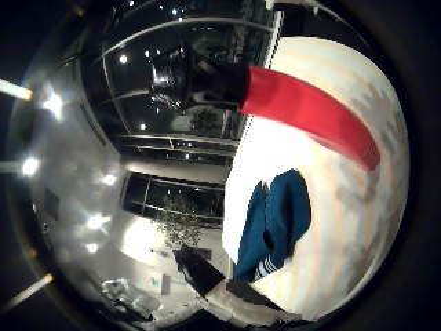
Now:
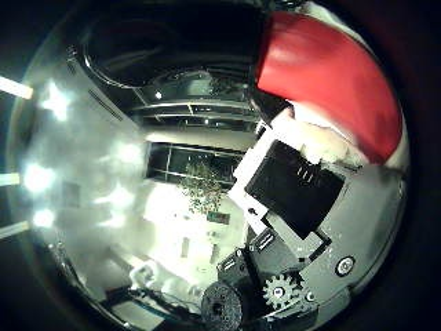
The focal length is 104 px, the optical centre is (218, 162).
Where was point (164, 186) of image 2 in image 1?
[141, 219]
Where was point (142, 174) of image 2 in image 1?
[119, 204]
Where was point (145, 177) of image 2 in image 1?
[121, 208]
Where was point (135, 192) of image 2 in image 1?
[112, 222]
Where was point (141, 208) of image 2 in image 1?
[116, 241]
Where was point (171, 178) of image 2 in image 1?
[148, 211]
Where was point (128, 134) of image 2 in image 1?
[110, 160]
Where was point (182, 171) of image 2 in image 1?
[160, 205]
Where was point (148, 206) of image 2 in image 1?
[123, 239]
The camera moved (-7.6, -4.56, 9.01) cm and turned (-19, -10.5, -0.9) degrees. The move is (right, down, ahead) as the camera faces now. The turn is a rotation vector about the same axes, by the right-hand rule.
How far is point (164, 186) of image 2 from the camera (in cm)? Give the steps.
In image 1: (141, 219)
Lens distortion: too large to triangulate
Depth by eye ≈ 355.6 cm
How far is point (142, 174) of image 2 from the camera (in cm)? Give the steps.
In image 1: (119, 204)
Lens distortion: too large to triangulate
Depth by eye ≈ 367.3 cm
